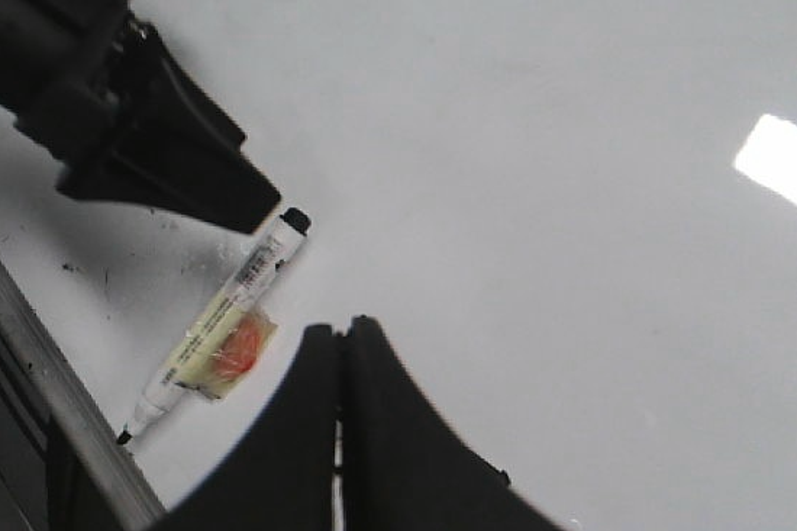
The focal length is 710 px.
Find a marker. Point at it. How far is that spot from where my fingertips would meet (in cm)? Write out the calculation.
Where the fingertips would meet: pixel (353, 374), depth ≈ 11.7 cm
Marker: pixel (184, 367), depth ≈ 32.5 cm
Ahead = object depth − fingertip depth = 32.5 − 11.7 = 20.8 cm
Right of the fingertips ≈ -7.6 cm
Down from the fingertips ≈ 5.3 cm
Straight-line distance = √(ahead² + right² + down²) = √(20.8² + (-7.6)² + 5.3²) = 22.8 cm
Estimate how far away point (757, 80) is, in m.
0.30
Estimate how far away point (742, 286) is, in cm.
27.8
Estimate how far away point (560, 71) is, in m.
0.33
